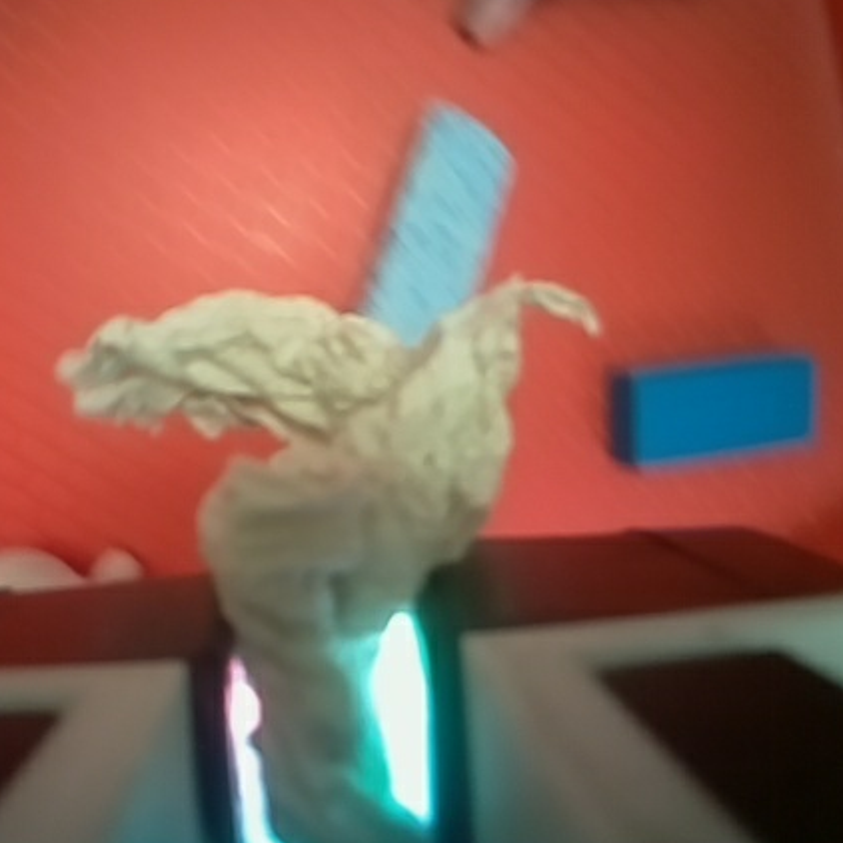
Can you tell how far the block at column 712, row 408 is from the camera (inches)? Roughly 7.3 inches.
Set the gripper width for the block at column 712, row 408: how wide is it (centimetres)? Roughly 2.8 centimetres.
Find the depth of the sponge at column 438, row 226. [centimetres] Roughly 16.7 centimetres.
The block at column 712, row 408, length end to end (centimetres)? Roughly 6.4 centimetres.
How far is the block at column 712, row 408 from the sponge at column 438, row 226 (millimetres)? Roughly 97 millimetres.
